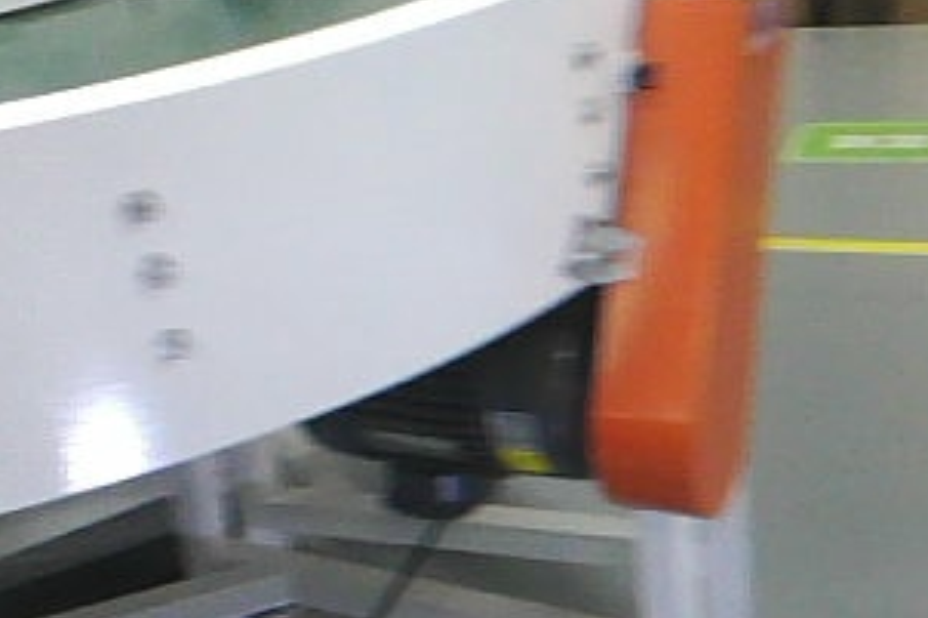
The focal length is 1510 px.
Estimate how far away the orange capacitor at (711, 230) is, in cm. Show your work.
True size ~ 10.9 cm
Opposite edges: (623, 223), (761, 235)
Size in pixels = sqrt((761 - 623)**2 + (235 - 223)**2) = 139 px
Depth = focal length * true size / size in pixels = 1510 * 10.9 / 139 = 118.4 cm
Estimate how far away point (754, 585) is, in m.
1.780
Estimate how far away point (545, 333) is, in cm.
115.2
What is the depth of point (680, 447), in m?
1.097
